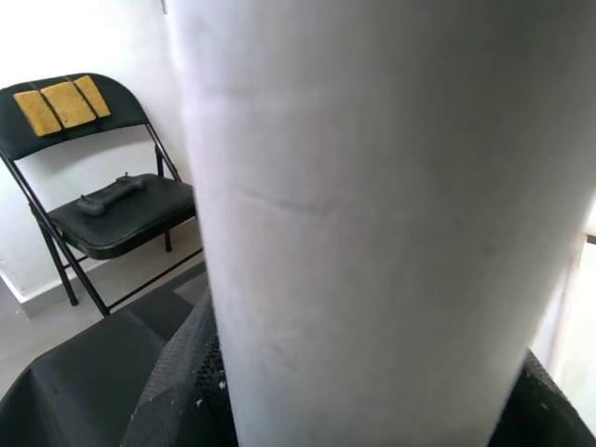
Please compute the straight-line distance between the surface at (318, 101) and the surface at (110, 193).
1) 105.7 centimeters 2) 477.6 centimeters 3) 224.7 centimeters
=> 1)
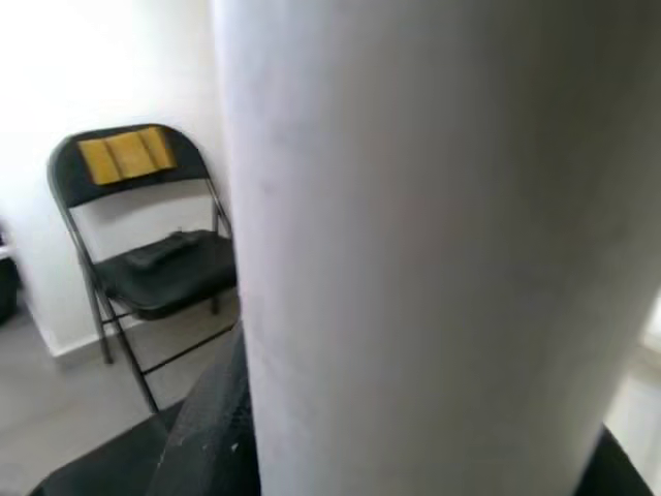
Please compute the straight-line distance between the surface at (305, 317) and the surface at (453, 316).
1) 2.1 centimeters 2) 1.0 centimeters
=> 1)
